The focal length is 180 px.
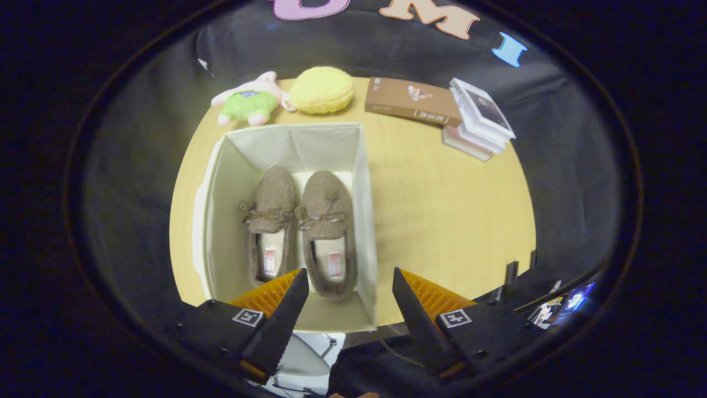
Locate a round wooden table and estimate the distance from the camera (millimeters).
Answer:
(442, 221), 370 millimeters

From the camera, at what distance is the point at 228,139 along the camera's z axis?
0.647 feet

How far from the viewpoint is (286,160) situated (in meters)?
0.288

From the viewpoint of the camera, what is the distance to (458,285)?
333 millimetres

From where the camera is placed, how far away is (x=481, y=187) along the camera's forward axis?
41.5cm

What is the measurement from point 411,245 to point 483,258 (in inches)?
8.53

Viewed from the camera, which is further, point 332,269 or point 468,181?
point 468,181

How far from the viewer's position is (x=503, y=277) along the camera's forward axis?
1.153 feet

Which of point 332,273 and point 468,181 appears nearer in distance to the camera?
point 332,273

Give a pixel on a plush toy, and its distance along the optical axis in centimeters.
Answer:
(248, 102), 30.0 centimeters

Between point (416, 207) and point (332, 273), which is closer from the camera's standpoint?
point (332, 273)

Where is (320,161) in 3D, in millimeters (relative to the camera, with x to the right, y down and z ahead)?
(-65, -90, 304)

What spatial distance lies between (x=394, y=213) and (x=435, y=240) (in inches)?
4.49

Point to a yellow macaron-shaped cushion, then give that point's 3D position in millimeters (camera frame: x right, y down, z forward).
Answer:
(321, 89), at (-83, -305, 327)

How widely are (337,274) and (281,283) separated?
0.171 m

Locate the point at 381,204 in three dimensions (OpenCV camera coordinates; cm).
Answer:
(4.8, -0.4, 36.0)

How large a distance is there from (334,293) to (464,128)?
0.521 meters

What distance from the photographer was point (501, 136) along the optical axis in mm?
364

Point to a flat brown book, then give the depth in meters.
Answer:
(411, 100), 0.384 meters

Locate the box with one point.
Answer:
[367,221]

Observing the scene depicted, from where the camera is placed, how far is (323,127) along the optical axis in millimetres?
211

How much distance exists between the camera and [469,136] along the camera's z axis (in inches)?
15.24
